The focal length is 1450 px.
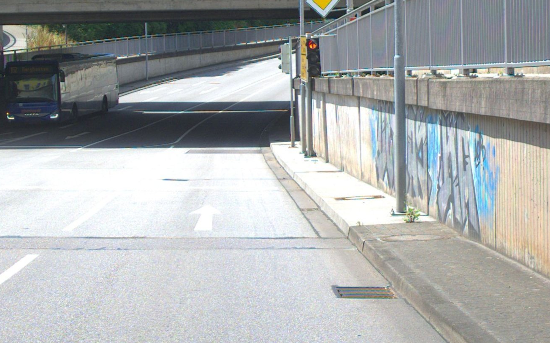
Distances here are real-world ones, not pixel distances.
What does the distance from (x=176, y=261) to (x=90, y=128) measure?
4713 cm

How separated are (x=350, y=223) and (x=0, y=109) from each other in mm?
50294

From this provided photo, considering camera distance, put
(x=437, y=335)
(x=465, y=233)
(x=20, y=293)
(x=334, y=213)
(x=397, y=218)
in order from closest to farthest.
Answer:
1. (x=437, y=335)
2. (x=20, y=293)
3. (x=465, y=233)
4. (x=397, y=218)
5. (x=334, y=213)

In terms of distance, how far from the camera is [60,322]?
1055 centimetres

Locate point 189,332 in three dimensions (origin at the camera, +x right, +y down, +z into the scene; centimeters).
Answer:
(-59, 112, 1011)

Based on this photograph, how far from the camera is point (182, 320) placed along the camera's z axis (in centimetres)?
1070

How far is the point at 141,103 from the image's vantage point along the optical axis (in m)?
79.3

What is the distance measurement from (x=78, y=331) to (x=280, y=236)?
26.3 ft

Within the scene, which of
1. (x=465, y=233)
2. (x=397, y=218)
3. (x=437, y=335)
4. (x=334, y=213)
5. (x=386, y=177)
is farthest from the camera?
(x=386, y=177)

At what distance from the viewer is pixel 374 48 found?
27285mm

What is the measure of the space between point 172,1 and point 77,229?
3630 centimetres

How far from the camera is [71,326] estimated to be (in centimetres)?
1037

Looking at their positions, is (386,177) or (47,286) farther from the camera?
(386,177)

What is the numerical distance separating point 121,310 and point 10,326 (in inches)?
40.4

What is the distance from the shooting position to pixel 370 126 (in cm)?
2759

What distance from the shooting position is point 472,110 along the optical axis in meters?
14.9

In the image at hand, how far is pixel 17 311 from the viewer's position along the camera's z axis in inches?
438

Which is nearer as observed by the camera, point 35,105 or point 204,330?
point 204,330

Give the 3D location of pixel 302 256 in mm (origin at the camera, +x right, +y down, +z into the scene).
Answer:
(287, 896, 15353)

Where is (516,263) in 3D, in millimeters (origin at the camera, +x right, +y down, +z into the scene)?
(2179, 822, 13093)

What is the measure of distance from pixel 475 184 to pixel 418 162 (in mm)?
4920

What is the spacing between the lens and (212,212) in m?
21.8
